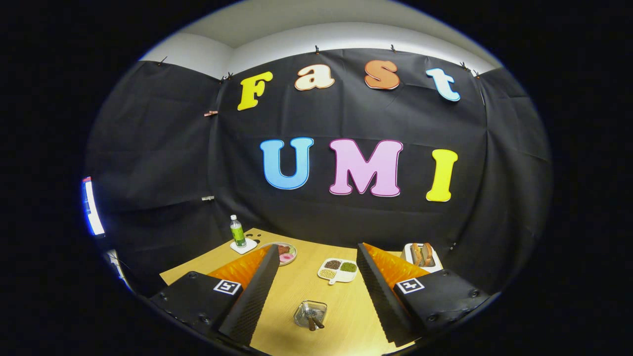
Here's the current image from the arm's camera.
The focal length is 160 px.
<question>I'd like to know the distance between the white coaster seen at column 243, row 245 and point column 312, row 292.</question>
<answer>0.502 m</answer>
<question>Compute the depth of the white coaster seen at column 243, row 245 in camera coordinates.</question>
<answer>0.766 m</answer>
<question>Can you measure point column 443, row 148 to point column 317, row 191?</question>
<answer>0.725 m</answer>
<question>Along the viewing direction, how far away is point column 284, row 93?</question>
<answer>0.818 m</answer>
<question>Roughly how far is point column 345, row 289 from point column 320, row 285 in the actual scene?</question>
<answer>0.100 m</answer>
